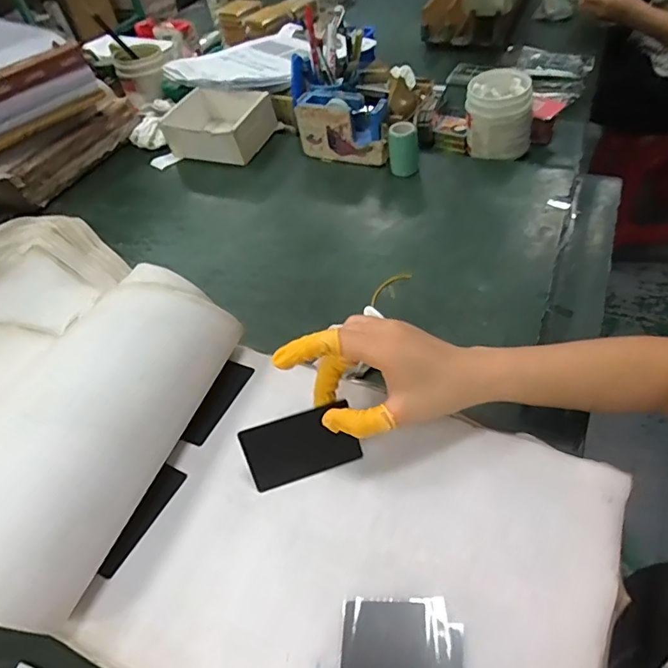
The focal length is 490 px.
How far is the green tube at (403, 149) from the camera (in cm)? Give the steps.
Edge pixels: (401, 121), (405, 177)
Physical size ≈ 7.8 cm
Size in pixels = √((405 − 401)² + (177 − 121)²) = 56 px
Distance from the camera = focal length × physical size ÷ size in pixels = 490 × 7.8 ÷ 56 = 68.2 cm
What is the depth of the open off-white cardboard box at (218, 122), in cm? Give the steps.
Edge pixels: (160, 122), (276, 129)
Physical size ≈ 18.5 cm
Size in pixels = √((276 − 160)² + (129 − 122)²) = 116 px
Distance from the camera = focal length × physical size ÷ size in pixels = 490 × 18.5 ÷ 116 = 78.1 cm
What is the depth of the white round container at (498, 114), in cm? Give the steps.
Edge pixels: (500, 67), (500, 160)
Physical size ≈ 13.6 cm
Size in pixels = 160 − 67 = 93 px
Distance from the camera = focal length × physical size ÷ size in pixels = 490 × 13.6 ÷ 93 = 71.7 cm
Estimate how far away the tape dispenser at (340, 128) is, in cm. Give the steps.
Edge pixels: (293, 111), (388, 111)
Physical size ≈ 13.9 cm
Size in pixels = 388 − 293 = 95 px
Distance from the camera = focal length × physical size ÷ size in pixels = 490 × 13.9 ÷ 95 = 71.7 cm
